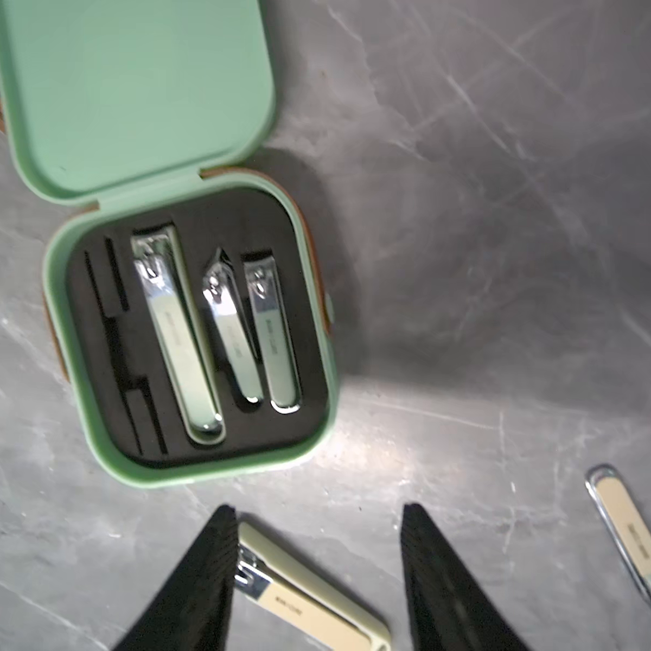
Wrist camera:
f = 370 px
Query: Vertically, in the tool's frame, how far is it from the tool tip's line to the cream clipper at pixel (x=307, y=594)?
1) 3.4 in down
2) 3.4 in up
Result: 1
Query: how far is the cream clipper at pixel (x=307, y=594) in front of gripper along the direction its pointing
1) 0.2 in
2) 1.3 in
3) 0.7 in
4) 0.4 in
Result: 2
